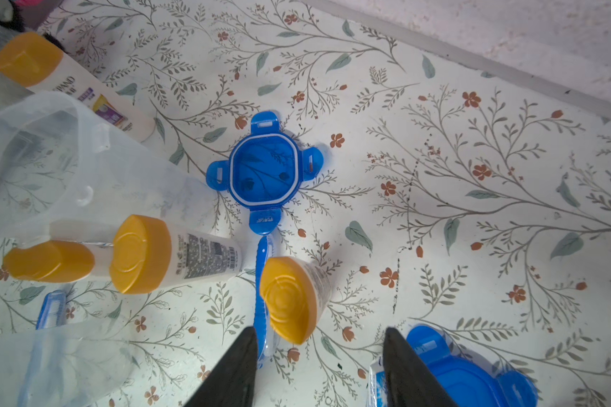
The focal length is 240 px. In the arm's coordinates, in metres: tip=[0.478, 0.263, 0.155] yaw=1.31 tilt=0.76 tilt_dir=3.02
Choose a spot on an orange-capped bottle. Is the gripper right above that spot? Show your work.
Orange-capped bottle: at (292, 297)
Going straight down, the gripper lands at: (340, 309)
Error right in the picture ≈ -0.016 m
Error up in the picture ≈ 0.015 m
Picture right, in the arm's axes = (cos(yaw), sin(yaw)) = (cos(1.31), sin(1.31)) = (0.258, 0.966)
Picture up, in the arm's axes = (-sin(yaw), cos(yaw)) = (-0.966, 0.258)
Move = error right × picture right + error up × picture up = -0.016 × (0.258, 0.966) + 0.015 × (-0.966, 0.258) = (-0.019, -0.012) m
New position = tip + move = (0.478, 0.263) + (-0.019, -0.012) = (0.459, 0.251) m
Distance to move = √((-0.019)² + (-0.012)²) = 0.022 m
Lined up (within 0.02 m)? 0.022 ≥ 0.02, so no
